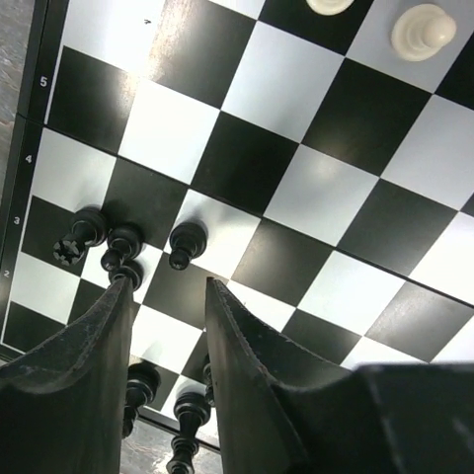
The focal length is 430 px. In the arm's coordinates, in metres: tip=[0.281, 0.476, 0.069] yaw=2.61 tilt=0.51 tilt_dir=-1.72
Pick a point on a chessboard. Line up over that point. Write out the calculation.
Chessboard: at (386, 192)
Where the gripper would land: (183, 250)
Gap right in the picture ≈ 0.075 m
Gap up in the picture ≈ 0.028 m
Picture right, in the arm's axes = (cos(yaw), sin(yaw)) = (cos(2.61), sin(2.61)) = (-0.862, 0.507)
Picture up, in the arm's axes = (-sin(yaw), cos(yaw)) = (-0.507, -0.862)
Move = gap right * picture right + gap up * picture up = 0.075 * (-0.862, 0.507) + 0.028 * (-0.507, -0.862) = (-0.079, 0.014) m
New position = tip + move = (0.281, 0.476) + (-0.079, 0.014) = (0.202, 0.490) m
Distance to move = sqrt((-0.079)^2 + 0.014^2) = 0.080 m
Lined up to begin with (within 0.02 m)? 0.080 >= 0.02, so no
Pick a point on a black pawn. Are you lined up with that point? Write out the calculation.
Black pawn: at (189, 236)
Where the gripper would land: (183, 250)
Gap right in the picture ≈ 0.001 m
Gap up in the picture ≈ 0.005 m
Picture right, in the arm's axes = (cos(yaw), sin(yaw)) = (cos(2.61), sin(2.61)) = (-0.862, 0.507)
Picture up, in the arm's axes = (-sin(yaw), cos(yaw)) = (-0.507, -0.862)
Move = gap right * picture right + gap up * picture up = 0.001 * (-0.862, 0.507) + 0.005 * (-0.507, -0.862) = (-0.003, -0.004) m
New position = tip + move = (0.281, 0.476) + (-0.003, -0.004) = (0.278, 0.472) m
Distance to move = sqrt((-0.003)^2 + (-0.004)^2) = 0.005 m
Lined up (within 0.02 m)? 0.005 < 0.02, so yes
